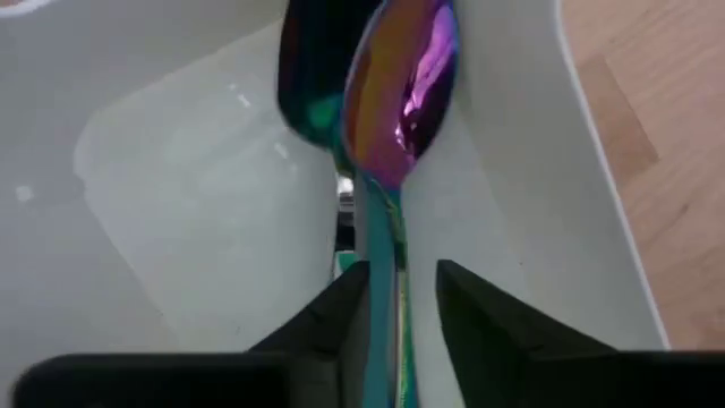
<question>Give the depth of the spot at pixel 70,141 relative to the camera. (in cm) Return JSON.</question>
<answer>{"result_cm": 11.8}</answer>
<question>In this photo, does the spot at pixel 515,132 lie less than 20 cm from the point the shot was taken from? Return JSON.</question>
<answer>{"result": true}</answer>
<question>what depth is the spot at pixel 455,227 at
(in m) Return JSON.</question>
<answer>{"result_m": 0.132}</answer>
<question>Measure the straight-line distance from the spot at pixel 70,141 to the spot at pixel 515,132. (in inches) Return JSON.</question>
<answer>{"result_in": 5.9}</answer>
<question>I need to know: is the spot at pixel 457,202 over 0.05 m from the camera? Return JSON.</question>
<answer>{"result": true}</answer>
